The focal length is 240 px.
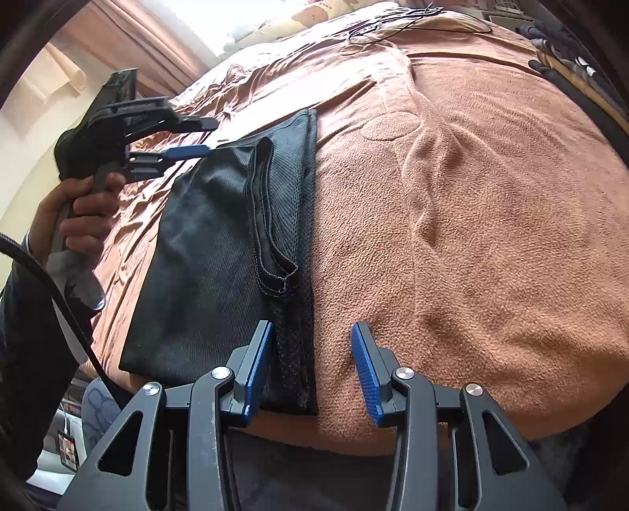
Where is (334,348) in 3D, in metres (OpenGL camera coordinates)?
(0.012, -0.040, -0.117)

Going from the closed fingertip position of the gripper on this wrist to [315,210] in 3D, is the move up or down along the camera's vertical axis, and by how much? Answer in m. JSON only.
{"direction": "up", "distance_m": 0.077}

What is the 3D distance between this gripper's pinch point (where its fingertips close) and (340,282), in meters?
0.033

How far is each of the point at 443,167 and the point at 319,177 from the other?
0.309 ft

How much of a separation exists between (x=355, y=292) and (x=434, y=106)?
0.591 feet

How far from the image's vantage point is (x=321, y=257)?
0.147 m

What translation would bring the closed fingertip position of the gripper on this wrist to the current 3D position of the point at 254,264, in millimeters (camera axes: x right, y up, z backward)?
(-38, 39, -28)

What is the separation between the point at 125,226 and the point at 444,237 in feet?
1.958

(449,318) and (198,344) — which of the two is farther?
(198,344)

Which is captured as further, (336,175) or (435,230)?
(336,175)

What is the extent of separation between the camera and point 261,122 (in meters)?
0.327

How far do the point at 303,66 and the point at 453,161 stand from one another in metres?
0.441

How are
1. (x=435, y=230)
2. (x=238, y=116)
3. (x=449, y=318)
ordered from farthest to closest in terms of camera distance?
(x=238, y=116) → (x=435, y=230) → (x=449, y=318)

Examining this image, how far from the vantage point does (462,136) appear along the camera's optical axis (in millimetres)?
130

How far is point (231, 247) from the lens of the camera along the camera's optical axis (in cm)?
17.7

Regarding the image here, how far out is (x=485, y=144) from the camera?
0.118m

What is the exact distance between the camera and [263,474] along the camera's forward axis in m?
0.111

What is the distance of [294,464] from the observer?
11.0 centimetres

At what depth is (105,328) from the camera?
0.283 m

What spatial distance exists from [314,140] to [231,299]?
158mm

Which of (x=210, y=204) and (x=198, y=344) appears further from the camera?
(x=210, y=204)

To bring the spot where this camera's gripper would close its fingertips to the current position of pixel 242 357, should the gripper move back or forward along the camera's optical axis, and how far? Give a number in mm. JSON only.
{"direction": "back", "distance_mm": 43}

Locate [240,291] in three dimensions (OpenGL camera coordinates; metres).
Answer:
(-0.046, -0.015, -0.155)

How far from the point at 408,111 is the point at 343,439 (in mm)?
249

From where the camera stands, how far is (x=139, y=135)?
5.52 inches

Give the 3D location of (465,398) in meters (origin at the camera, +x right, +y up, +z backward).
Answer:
(0.052, -0.043, -0.061)

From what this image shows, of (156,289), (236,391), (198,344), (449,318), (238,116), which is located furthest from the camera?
(238,116)
